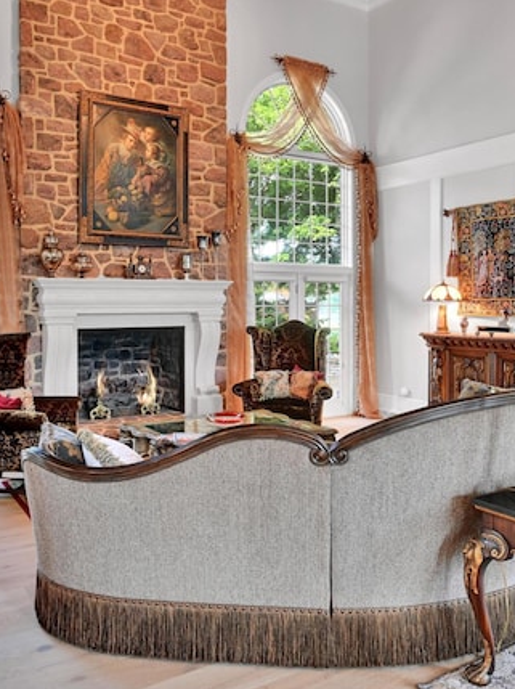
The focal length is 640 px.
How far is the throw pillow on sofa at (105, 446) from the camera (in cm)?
250.0
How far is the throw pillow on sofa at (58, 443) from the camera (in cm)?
259.0
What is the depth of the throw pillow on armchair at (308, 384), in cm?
561.7
